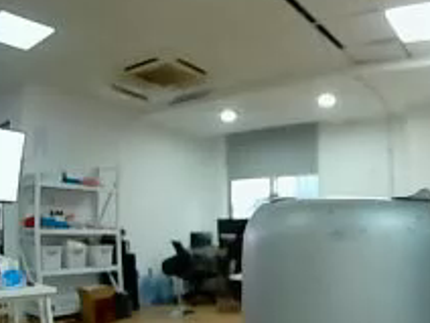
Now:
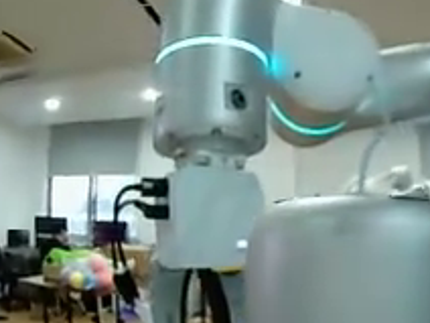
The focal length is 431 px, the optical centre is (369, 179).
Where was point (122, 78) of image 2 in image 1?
[297, 88]
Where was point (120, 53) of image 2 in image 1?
[294, 67]
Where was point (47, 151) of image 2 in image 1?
[225, 158]
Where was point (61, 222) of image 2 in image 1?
[243, 222]
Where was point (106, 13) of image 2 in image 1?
[278, 34]
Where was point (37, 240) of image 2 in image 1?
[220, 240]
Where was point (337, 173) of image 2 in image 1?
out of view
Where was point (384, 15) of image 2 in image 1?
out of view
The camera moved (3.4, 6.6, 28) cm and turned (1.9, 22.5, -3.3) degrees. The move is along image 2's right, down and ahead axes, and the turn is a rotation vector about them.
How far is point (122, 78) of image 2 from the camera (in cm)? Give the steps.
Match in image 1: (297, 88)
Lens distortion: too large to triangulate
Estimated depth: about 376.6 cm
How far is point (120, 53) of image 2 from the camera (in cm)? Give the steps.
Match in image 1: (294, 67)
Lens distortion: too large to triangulate
Estimated depth: about 336.1 cm
